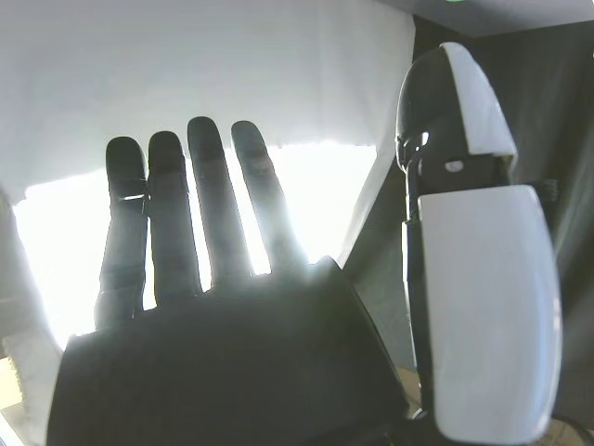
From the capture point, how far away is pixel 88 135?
0.299 m

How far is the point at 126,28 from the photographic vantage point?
281mm

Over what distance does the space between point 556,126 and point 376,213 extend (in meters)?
0.499

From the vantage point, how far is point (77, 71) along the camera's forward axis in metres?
0.270

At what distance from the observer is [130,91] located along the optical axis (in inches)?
12.13

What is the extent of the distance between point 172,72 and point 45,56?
11.8 centimetres

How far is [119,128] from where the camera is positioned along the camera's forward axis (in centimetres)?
31.6

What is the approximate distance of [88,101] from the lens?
0.287 m

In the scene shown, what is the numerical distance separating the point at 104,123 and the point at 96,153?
3.4 cm

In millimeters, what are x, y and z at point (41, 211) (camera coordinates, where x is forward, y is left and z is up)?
(296, 270, 29)

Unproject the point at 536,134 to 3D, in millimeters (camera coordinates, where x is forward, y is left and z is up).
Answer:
(732, -618, 272)

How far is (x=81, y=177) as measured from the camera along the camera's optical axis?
31.1 centimetres

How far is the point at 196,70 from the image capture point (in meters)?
0.343

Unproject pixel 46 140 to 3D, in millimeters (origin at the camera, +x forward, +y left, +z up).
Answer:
(277, 248, 97)

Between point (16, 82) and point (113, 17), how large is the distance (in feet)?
0.355

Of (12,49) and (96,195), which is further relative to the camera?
(96,195)

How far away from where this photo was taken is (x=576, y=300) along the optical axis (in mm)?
758

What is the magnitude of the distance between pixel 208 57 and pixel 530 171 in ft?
2.736

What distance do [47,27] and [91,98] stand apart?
0.065m
